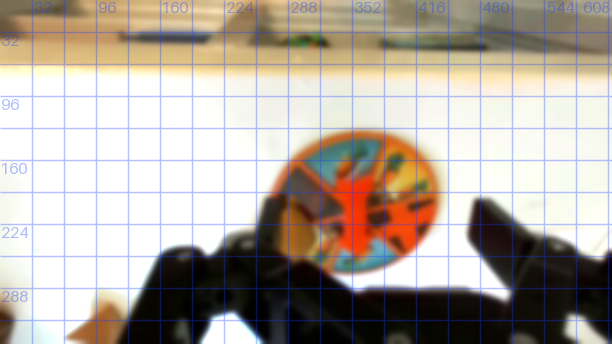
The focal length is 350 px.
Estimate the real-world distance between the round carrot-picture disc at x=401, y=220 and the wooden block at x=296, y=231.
6.4 centimeters
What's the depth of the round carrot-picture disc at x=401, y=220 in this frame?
20.8 centimeters
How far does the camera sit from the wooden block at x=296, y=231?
19.0 centimeters
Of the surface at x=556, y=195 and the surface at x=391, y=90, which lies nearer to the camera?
the surface at x=391, y=90
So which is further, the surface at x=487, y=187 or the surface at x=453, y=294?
the surface at x=487, y=187
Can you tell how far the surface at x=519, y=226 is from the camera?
13.0 centimeters
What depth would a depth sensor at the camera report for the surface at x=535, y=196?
21.1 centimeters
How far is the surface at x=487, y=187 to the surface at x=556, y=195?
4.7 centimeters
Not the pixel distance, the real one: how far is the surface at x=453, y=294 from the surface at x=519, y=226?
5.3 centimeters
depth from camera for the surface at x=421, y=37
74.6 centimeters
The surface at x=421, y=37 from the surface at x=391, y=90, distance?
65.8 centimeters
